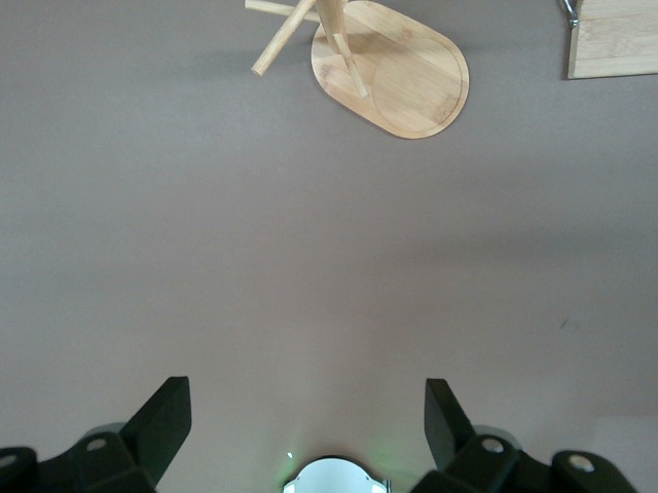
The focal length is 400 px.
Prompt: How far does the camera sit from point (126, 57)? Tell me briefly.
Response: 55.6cm, roughly.

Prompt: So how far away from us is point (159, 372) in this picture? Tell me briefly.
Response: Around 69.5cm.

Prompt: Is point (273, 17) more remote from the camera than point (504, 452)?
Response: Yes

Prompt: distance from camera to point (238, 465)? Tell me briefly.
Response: Approximately 74.1cm.

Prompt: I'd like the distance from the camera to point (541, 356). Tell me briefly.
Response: About 64.0cm.

